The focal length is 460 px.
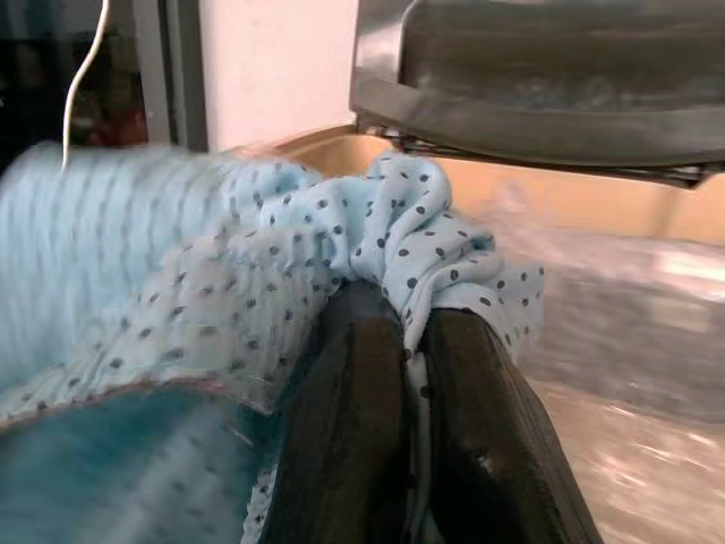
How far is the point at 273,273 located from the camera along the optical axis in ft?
0.322

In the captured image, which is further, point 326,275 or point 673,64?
point 673,64

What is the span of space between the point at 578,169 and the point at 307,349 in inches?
16.88

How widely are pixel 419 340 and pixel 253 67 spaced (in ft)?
2.656

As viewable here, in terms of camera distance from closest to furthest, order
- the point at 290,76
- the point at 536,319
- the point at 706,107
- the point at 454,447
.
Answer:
the point at 454,447 < the point at 536,319 < the point at 706,107 < the point at 290,76

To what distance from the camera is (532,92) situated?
17.25 inches

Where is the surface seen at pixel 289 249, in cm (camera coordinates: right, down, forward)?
(-1.6, -0.4, 10.3)

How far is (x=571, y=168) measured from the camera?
443 millimetres

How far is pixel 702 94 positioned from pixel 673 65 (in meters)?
0.035

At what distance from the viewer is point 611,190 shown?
0.429 meters

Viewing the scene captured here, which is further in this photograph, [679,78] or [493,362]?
[679,78]

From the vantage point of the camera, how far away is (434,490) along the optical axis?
64 millimetres

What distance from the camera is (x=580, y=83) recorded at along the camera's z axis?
0.421m

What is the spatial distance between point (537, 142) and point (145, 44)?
64.1 centimetres

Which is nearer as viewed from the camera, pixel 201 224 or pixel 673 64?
pixel 201 224

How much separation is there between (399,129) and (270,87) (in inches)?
14.60

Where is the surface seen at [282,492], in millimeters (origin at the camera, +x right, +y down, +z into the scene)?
(-10, 28, 57)

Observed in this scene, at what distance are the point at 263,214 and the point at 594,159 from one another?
1.329 feet

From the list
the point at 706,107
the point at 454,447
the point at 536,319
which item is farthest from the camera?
the point at 706,107

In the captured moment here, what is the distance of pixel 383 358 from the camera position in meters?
0.067

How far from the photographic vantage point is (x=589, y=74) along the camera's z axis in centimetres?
41.6

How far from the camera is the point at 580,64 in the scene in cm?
41.7

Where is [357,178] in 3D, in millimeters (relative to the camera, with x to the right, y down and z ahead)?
(-1, -21, 112)
